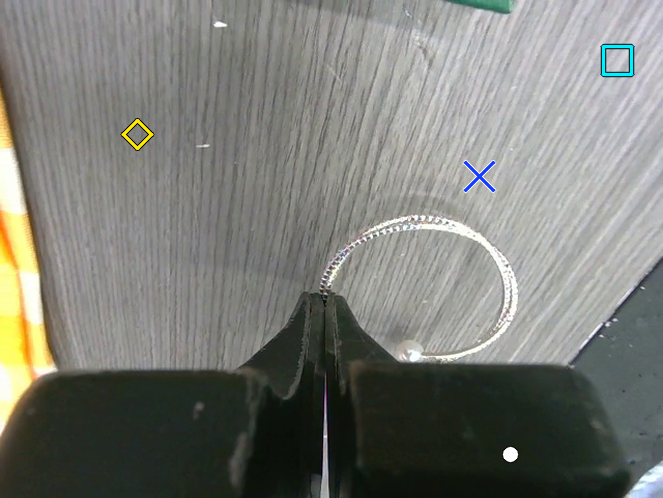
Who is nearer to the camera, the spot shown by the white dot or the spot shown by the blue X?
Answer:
spot shown by the white dot
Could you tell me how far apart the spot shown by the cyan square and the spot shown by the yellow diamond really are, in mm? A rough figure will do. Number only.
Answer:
142
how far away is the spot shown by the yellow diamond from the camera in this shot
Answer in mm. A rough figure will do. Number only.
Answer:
122
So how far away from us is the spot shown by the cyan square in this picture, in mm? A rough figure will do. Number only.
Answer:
114
